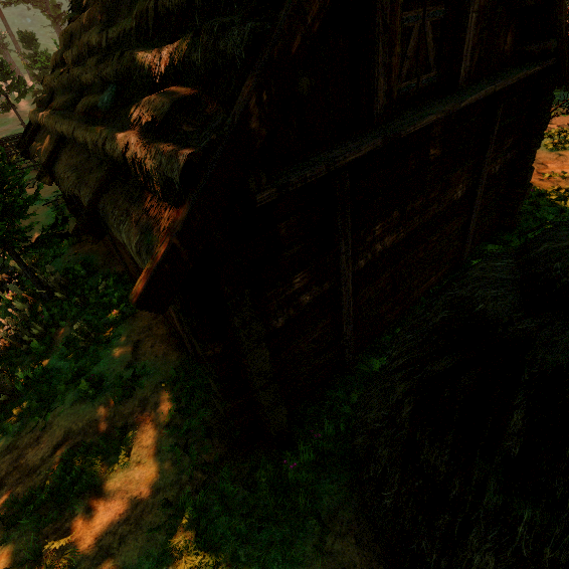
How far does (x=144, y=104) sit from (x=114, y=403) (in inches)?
203

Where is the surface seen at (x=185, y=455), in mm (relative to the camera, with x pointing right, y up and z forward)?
(-1510, -2586, 4926)

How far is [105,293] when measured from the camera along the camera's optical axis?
9014mm

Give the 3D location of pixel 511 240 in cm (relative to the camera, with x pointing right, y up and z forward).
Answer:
(544, 107, 789)

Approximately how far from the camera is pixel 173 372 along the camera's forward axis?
619 cm

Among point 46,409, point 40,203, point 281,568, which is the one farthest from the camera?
point 40,203

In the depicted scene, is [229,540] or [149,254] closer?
[149,254]

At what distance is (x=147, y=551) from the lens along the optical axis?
12.3 ft

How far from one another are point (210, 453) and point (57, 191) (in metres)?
18.9

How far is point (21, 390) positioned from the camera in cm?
707

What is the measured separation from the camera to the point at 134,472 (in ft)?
15.6

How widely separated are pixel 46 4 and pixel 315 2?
65.6 m

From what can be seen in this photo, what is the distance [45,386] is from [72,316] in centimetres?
258

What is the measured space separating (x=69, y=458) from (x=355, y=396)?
4.62 meters

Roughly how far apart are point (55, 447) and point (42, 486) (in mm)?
692

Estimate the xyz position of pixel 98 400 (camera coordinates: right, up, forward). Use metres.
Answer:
(-3.49, -2.16, 5.98)

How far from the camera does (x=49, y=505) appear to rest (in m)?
4.50

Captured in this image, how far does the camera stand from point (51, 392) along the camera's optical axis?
22.1ft

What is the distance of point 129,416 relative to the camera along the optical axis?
5.63 metres

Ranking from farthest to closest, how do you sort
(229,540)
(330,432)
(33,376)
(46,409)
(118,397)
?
1. (33,376)
2. (46,409)
3. (118,397)
4. (330,432)
5. (229,540)

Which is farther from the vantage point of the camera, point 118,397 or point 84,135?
point 118,397

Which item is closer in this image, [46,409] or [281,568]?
[281,568]

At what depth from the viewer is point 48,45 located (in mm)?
57905
